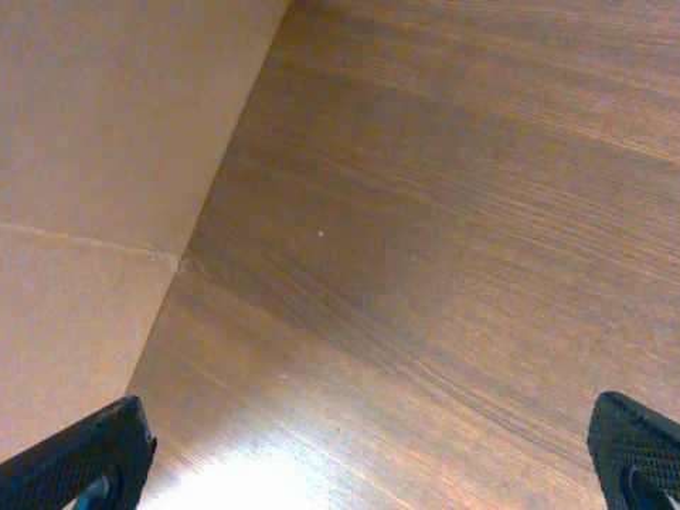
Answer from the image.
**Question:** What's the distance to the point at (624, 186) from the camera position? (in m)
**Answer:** Approx. 0.383m

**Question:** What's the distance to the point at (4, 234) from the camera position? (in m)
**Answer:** Approx. 0.409m

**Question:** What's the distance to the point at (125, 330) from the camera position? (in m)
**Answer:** Approx. 0.562m

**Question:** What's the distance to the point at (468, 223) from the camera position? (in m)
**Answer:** Approx. 0.439m

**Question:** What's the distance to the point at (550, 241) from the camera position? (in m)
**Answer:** Approx. 0.403m

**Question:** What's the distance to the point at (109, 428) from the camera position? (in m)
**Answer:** Approx. 0.084m

